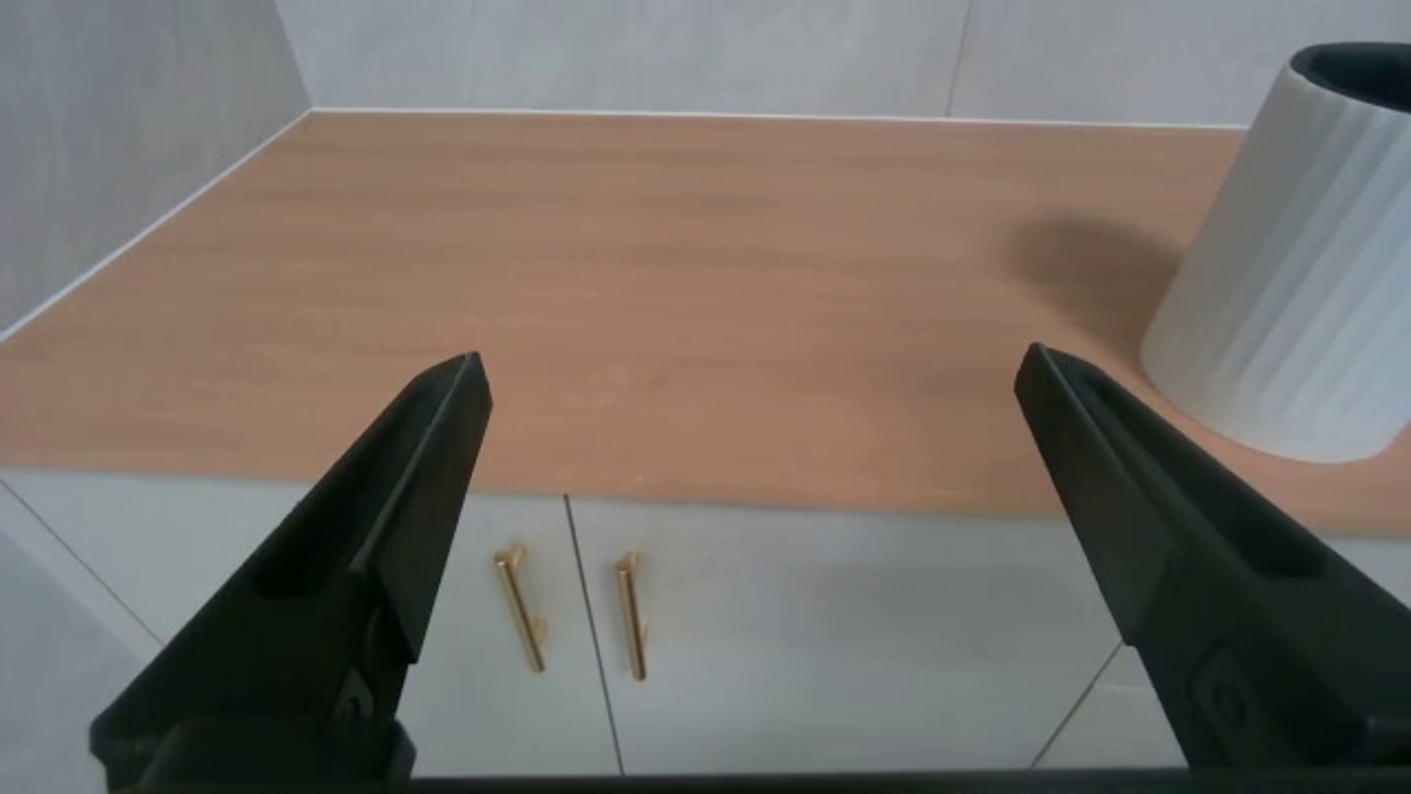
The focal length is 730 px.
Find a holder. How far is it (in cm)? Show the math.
Pixel: (1301, 267)
Opposite edges: (1276, 80), (1276, 453)
Size in pixels = 453 − 80 = 373 px
Physical size ≈ 21.1 cm
Distance from the camera = focal length × physical size / size in pixels = 730 × 21.1 / 373 = 41.3 cm
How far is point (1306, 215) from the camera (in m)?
0.370
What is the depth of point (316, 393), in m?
0.477
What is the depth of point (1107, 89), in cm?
82.1
